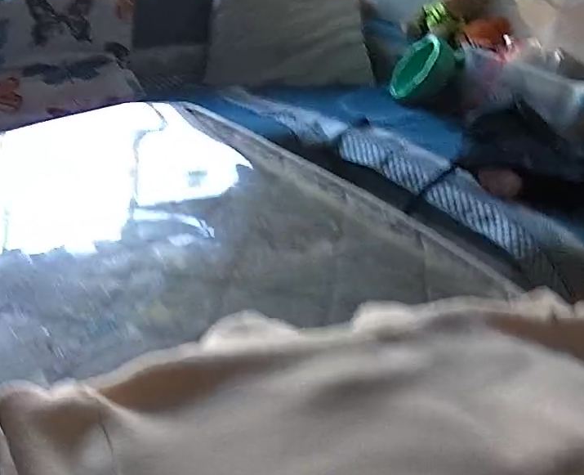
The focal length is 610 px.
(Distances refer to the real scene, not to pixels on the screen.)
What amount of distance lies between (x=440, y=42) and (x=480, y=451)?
1815 mm

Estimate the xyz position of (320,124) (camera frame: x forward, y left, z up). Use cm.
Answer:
(166.3, -7.3, 31.1)

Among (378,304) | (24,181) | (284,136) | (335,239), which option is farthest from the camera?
(284,136)

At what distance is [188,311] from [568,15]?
189.9 cm

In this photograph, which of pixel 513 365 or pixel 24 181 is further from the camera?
pixel 24 181

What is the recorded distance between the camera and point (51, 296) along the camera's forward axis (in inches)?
11.82

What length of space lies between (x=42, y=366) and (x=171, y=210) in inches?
6.50

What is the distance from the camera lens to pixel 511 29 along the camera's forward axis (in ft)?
6.399

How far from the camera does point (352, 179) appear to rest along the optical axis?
1.622 metres

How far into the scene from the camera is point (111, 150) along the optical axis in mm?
487

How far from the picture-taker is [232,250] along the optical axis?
0.357 m

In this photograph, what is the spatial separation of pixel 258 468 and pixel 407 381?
7.0 centimetres

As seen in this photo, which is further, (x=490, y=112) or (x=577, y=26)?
(x=577, y=26)

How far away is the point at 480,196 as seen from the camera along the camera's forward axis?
4.388ft

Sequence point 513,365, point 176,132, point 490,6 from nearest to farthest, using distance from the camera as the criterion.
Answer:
point 513,365, point 176,132, point 490,6

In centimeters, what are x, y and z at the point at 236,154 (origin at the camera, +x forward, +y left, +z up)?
(49.6, 4.6, 6.8)

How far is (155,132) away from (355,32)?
173.4cm

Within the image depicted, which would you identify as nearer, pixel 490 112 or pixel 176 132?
pixel 176 132

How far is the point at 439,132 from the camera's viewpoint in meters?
1.675

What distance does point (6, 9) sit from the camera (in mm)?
1520

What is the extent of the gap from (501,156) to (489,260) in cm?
25.7

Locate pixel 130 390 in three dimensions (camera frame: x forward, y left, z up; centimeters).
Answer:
(20.7, 5.8, -5.2)

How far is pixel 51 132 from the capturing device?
1.713ft
